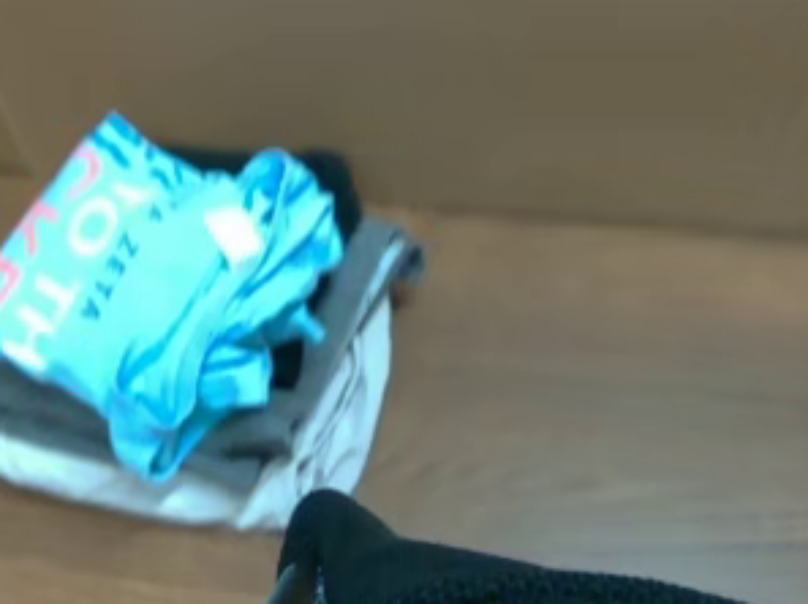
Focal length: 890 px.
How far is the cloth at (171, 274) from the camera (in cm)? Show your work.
Physical span ≈ 20.7 cm
Endpoints: (81, 399), (261, 153)
Span in the image = √((261 − 81)² + (399 − 153)²) = 305 px
Depth = focal length × physical span / span in the image = 890 × 20.7 / 305 = 60.4 cm
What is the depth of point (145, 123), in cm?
78.7
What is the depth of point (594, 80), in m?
0.683
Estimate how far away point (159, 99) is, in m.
0.763
